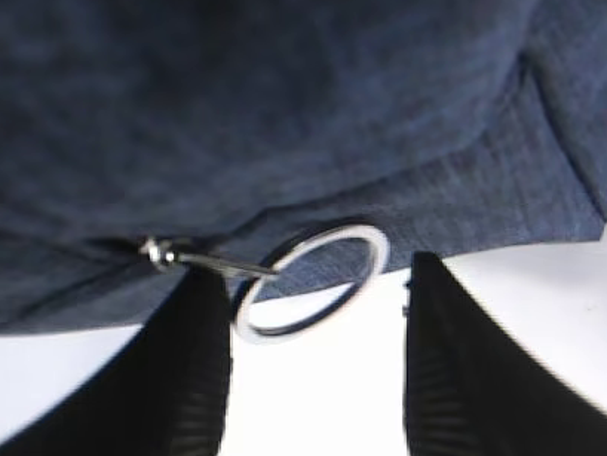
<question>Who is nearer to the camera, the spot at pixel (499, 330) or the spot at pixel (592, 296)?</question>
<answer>In the depth comparison of the spot at pixel (499, 330) and the spot at pixel (592, 296), the closer one is the spot at pixel (499, 330).</answer>
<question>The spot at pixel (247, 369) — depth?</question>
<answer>From where the picture was taken, the spot at pixel (247, 369) is about 201 millimeters away.</answer>
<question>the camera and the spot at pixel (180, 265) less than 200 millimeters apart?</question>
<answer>Yes</answer>
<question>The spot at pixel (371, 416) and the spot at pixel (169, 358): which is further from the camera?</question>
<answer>Between the spot at pixel (371, 416) and the spot at pixel (169, 358), the more distant from the lens is the spot at pixel (371, 416).</answer>
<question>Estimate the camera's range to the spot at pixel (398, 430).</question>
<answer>The spot at pixel (398, 430) appears at a camera distance of 183 millimeters.</answer>
